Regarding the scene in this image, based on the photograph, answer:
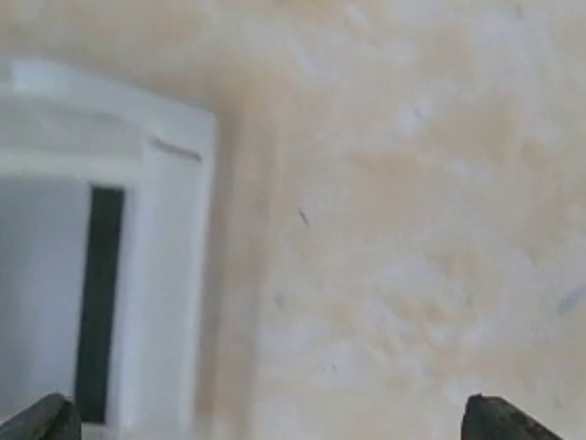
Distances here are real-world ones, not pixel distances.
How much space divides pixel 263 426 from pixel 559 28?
0.18m

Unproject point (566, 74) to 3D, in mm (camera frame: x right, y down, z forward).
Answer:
(101, -53, 337)

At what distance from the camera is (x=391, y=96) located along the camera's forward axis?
33.6 cm

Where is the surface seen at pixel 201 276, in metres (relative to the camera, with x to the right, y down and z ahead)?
(-0.030, 0.019, 0.298)

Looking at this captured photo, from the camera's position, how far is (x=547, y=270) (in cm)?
32.7

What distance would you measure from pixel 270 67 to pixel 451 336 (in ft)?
0.39

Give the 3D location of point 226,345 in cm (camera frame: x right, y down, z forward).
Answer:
(-2.4, 4.5, 32.4)

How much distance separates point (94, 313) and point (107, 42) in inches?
3.93

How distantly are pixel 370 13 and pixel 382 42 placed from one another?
0.01 m

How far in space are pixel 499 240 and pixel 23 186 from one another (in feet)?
0.57

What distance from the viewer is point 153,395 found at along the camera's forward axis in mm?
281

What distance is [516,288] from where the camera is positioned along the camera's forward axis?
1.071 ft

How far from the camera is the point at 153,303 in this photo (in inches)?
11.24

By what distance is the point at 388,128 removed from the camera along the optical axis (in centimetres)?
33.4

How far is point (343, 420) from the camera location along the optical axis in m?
0.32

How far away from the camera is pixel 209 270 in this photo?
1.075 ft

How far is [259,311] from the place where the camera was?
0.33 m
